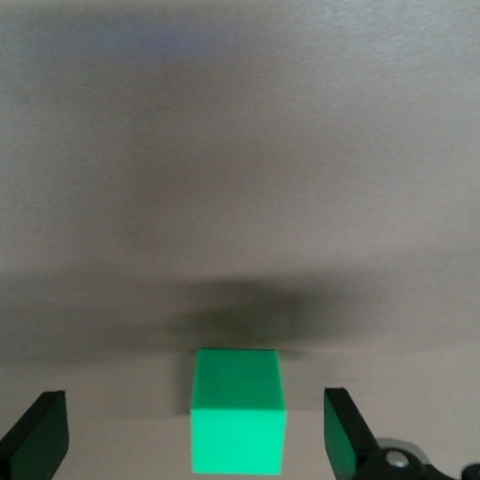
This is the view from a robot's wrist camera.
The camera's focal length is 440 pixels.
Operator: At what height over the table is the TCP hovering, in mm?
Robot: 29 mm
